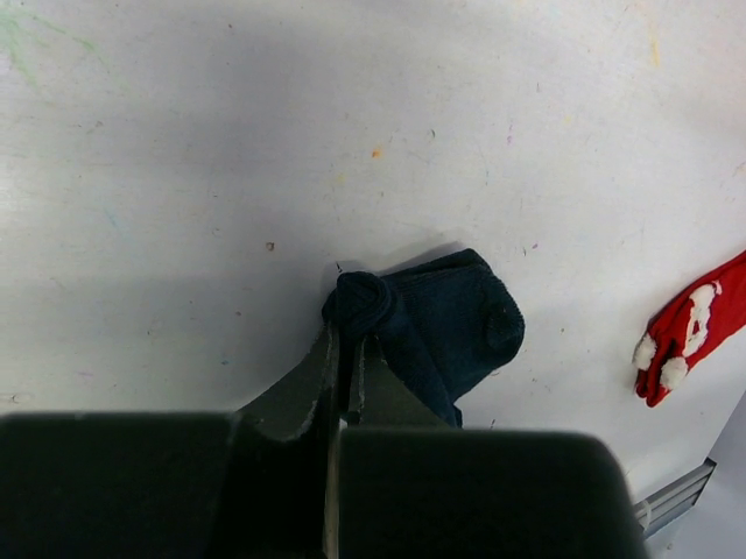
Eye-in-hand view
Lateral shift needed to align the end effector with the sock at x=705, y=313 (inches)? Positive means right. Answer: +9.4
How far forward must the end effector still travel before its fingertips draw level with the sock at x=705, y=313 (inches)? Answer: 4.2
